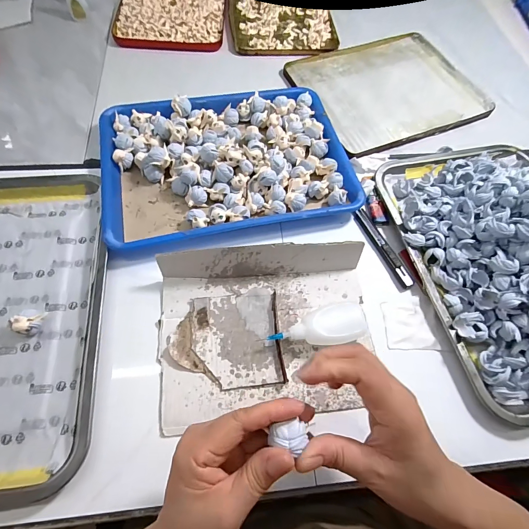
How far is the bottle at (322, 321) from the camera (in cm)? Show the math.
Endpoints: (265, 340), (366, 322)
True span ≈ 11.2 cm
Span in the image = √((366 − 265)² + (340 − 322)²) = 103 px
Focal length ≈ 310 px
Depth = focal length × true span / span in the image = 310 × 11.2 / 103 = 33.7 cm
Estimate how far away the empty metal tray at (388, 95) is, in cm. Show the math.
Endpoints: (283, 67), (493, 108)
True span ≈ 37.0 cm
Span in the image = √((493 − 283)² + (108 − 67)²) = 214 px
Depth = focal length × true span / span in the image = 310 × 37.0 / 214 = 53.6 cm
